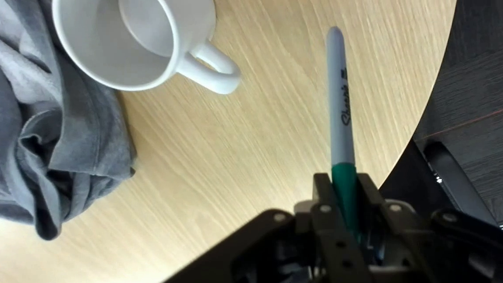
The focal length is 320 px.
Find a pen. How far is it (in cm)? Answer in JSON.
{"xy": [344, 175], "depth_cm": 15.8}
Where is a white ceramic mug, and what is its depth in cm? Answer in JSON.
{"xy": [135, 41], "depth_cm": 32.1}
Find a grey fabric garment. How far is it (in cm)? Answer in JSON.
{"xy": [66, 150], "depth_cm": 31.9}
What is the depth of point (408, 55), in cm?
33.3
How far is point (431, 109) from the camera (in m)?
1.112
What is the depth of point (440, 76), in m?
1.052
